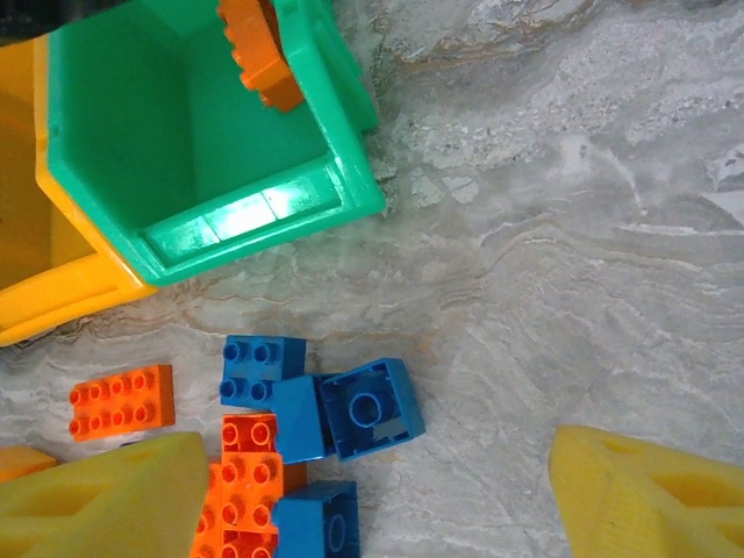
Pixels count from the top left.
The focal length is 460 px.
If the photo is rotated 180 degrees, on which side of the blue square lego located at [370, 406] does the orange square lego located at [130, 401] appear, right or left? Right
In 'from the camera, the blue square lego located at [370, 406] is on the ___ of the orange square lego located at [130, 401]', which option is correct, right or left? Right
